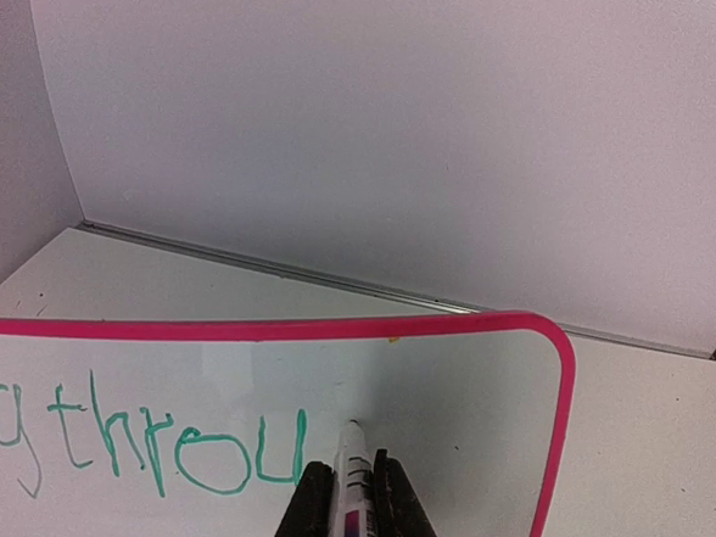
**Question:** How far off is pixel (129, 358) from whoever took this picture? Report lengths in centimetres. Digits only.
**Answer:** 12.9

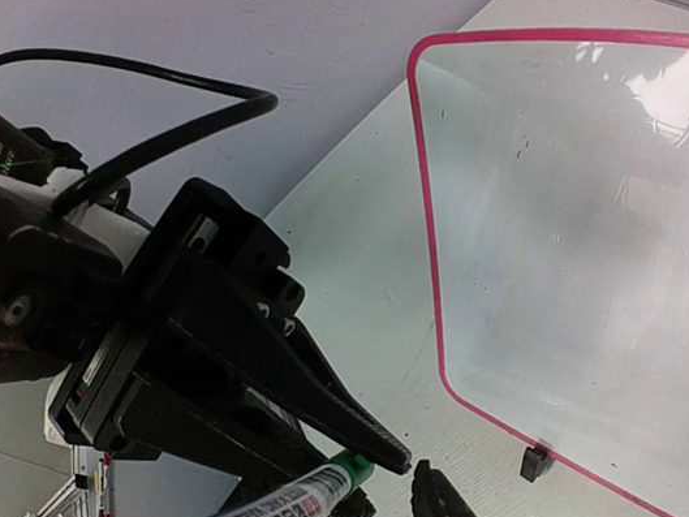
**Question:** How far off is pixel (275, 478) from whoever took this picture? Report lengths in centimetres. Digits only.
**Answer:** 11.4

